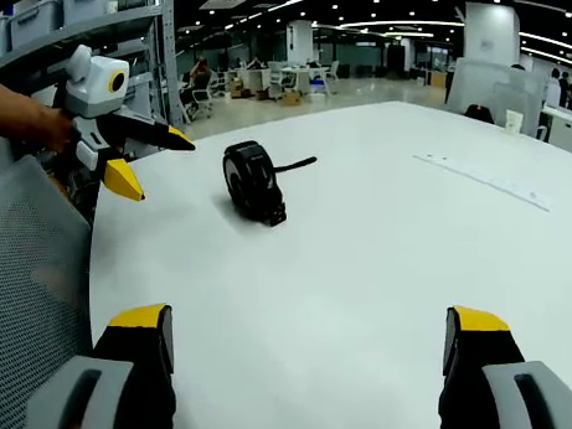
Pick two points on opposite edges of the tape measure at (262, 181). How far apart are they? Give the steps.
Physical size ~ 8.0 cm
Opposite edges: (252, 219), (269, 158)
Size in the image = sqrt((269 - 252)**2 + (219 - 158)**2) = 63 px
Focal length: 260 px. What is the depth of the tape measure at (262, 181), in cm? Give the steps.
Distance = focal length * physical size / size in the image = 260 * 8.0 / 63 = 33.0 cm
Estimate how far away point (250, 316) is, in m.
0.194
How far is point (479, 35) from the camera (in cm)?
359.5
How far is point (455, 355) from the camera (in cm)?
6.8
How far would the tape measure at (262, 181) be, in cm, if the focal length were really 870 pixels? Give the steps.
Distance = focal length * physical size / size in the image = 870 * 8.0 / 63 = 110.5 cm
